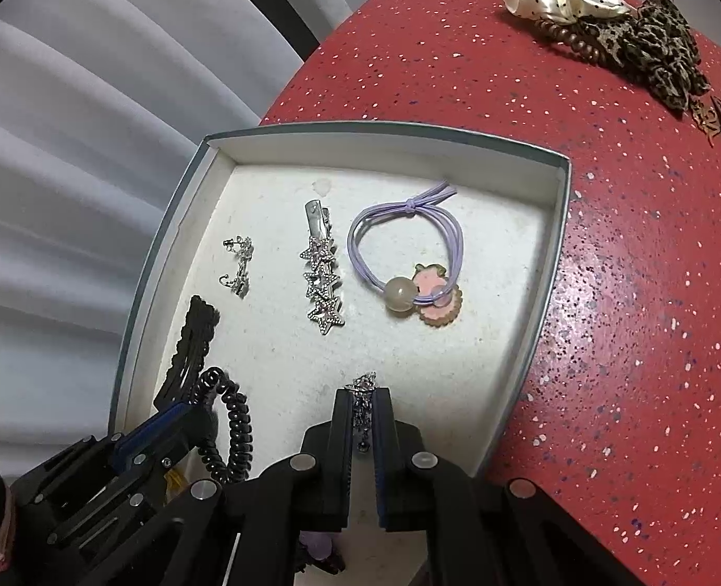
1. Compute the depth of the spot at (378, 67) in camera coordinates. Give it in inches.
roughly 7.2 in
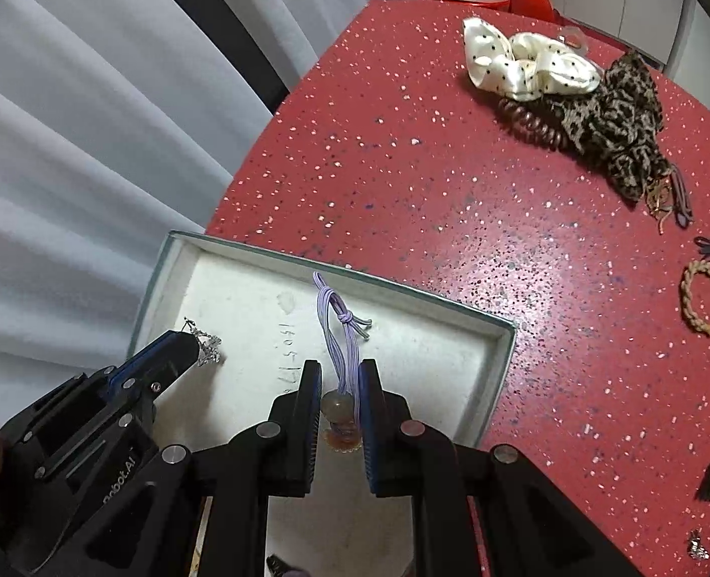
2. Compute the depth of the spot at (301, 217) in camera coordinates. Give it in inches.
roughly 7.5 in
